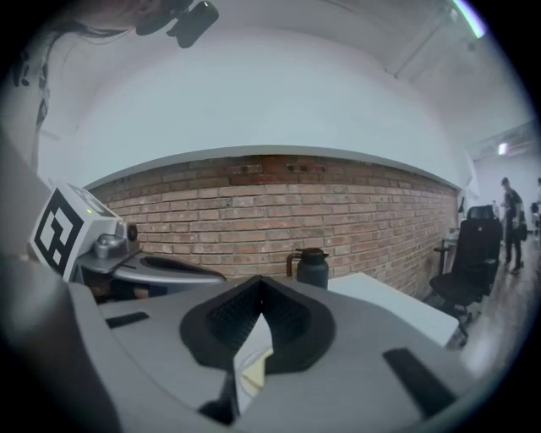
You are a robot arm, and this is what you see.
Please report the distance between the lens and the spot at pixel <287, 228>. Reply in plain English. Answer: Roughly 63.7 cm from the viewpoint.
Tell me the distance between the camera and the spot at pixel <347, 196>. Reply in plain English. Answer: The camera is 66.1 cm from the spot at pixel <347, 196>.
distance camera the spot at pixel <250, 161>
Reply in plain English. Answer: 63.3 cm or so.
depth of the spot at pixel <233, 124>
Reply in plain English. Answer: Roughly 49.4 cm from the viewpoint.
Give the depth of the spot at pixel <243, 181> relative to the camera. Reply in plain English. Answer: Approximately 63.0 cm.
